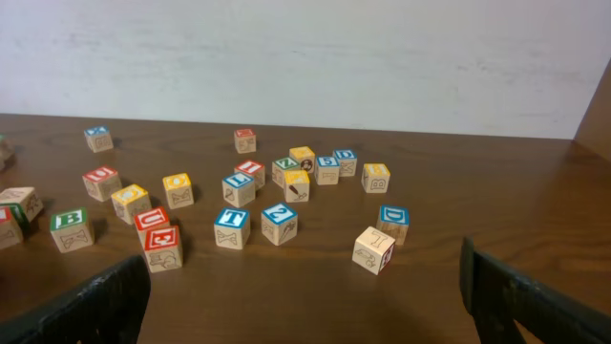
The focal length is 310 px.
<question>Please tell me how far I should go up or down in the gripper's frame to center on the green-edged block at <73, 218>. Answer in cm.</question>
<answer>10.4 down</answer>
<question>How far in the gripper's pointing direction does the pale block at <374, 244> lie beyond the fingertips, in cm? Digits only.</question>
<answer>17.7</answer>
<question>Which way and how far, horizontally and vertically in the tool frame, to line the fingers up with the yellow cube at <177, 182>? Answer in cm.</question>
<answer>15.5 left and 9.9 down</answer>
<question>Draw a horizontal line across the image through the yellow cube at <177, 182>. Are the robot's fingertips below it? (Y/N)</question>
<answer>Y</answer>
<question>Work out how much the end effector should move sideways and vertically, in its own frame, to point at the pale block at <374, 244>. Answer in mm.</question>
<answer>70 right and 122 down</answer>
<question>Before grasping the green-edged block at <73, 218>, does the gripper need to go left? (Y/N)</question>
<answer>Y</answer>
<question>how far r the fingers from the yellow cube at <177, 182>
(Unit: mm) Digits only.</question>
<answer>323</answer>
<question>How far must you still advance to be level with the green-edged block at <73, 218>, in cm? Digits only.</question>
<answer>19.2</answer>
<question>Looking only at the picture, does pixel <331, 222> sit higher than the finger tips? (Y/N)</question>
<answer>Y</answer>
